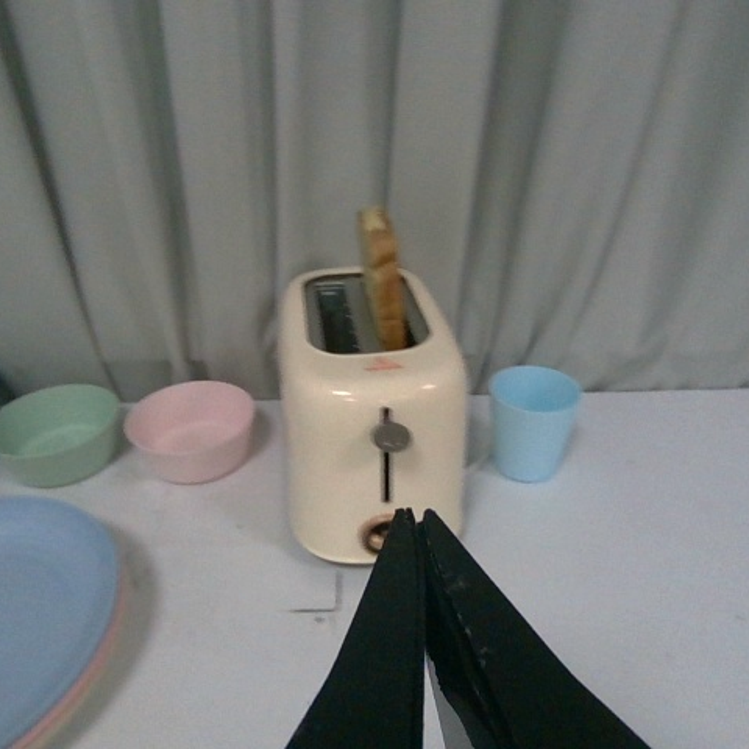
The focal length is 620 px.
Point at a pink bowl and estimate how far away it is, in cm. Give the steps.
Position in the image: (191, 428)
Endpoints: (125, 432), (250, 432)
Span in pixels = 250 - 125 = 125 px
Real span ≈ 11.5 cm
Distance = focal length × real span / span in pixels = 620 × 11.5 / 125 = 57.0 cm
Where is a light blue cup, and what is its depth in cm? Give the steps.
Position in the image: (534, 398)
Endpoints: (535, 367), (535, 481)
Span in pixels = 481 - 367 = 114 px
Real span ≈ 10.3 cm
Distance = focal length × real span / span in pixels = 620 × 10.3 / 114 = 56.0 cm
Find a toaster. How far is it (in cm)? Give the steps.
Position in the image: (375, 417)
Endpoints: (284, 419), (466, 408)
Span in pixels = √((466 - 284)² + (419 - 408)²) = 182 px
Real span ≈ 12.4 cm
Distance = focal length × real span / span in pixels = 620 × 12.4 / 182 = 42.2 cm
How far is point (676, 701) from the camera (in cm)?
37.7
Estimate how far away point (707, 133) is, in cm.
51.4
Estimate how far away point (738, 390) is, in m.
0.676
